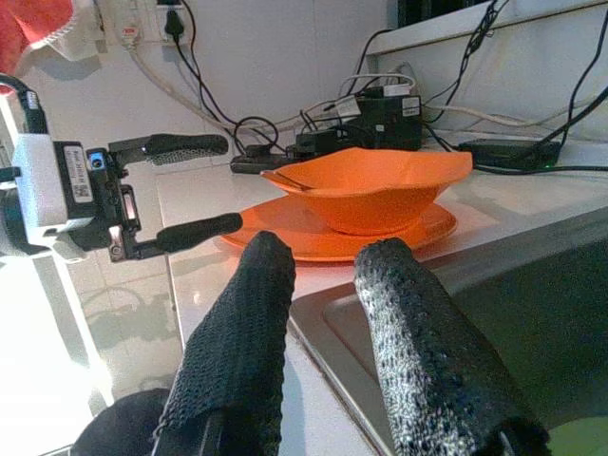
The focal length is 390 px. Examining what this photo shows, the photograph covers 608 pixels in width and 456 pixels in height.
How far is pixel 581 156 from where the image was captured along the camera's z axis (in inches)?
19.54

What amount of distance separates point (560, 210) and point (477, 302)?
181 millimetres

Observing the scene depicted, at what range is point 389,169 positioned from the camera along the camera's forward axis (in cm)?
41.9

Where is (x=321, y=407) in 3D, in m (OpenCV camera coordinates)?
(0.009, 0.087, 0.181)

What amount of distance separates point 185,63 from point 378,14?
0.459 metres

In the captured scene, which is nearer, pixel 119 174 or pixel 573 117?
pixel 119 174

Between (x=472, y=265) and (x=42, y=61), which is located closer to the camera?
(x=472, y=265)

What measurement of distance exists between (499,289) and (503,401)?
261 mm

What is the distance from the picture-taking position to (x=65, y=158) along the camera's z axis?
219 millimetres

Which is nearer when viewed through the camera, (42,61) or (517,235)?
(517,235)

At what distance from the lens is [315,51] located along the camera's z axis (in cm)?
85.5

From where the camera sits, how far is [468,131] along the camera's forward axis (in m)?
0.663

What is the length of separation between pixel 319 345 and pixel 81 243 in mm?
160

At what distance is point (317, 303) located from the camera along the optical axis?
26.5 cm

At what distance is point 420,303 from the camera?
7.3 centimetres

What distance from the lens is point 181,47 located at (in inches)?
29.58

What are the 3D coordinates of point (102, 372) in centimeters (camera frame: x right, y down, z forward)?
(-48.9, 35.9, 92.0)

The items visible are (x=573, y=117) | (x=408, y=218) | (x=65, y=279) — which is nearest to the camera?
(x=408, y=218)

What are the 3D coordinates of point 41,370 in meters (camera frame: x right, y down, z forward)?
(-0.611, 0.341, 0.884)

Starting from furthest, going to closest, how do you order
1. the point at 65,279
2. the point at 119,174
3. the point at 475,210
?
the point at 65,279
the point at 475,210
the point at 119,174

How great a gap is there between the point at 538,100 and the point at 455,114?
6.15 inches

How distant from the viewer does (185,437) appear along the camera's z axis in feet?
0.184

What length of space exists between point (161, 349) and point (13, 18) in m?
0.735
